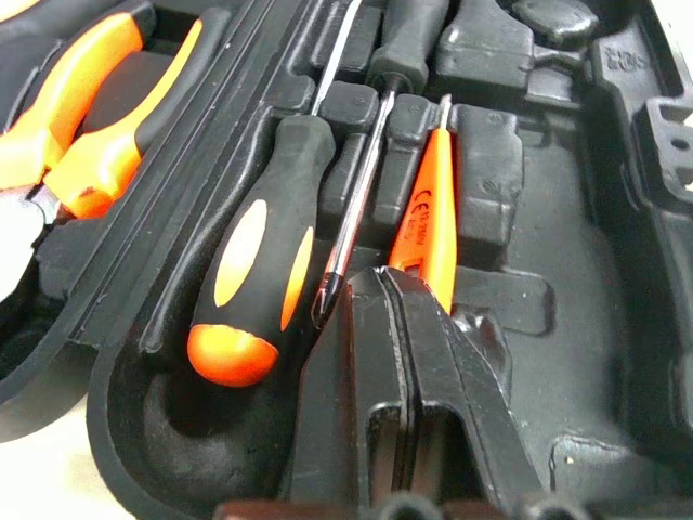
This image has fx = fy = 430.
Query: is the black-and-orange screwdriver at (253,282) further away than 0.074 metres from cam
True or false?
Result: true
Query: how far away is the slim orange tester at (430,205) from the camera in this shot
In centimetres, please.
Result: I'd say 11.5 centimetres.
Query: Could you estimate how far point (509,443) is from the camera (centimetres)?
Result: About 5.5 centimetres from the camera.
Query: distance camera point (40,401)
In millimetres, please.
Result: Maybe 92 millimetres.
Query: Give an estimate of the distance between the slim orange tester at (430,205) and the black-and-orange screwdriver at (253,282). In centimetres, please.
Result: I'd say 5.1 centimetres.
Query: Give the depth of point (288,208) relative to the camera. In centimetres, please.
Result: Roughly 11.2 centimetres from the viewpoint.
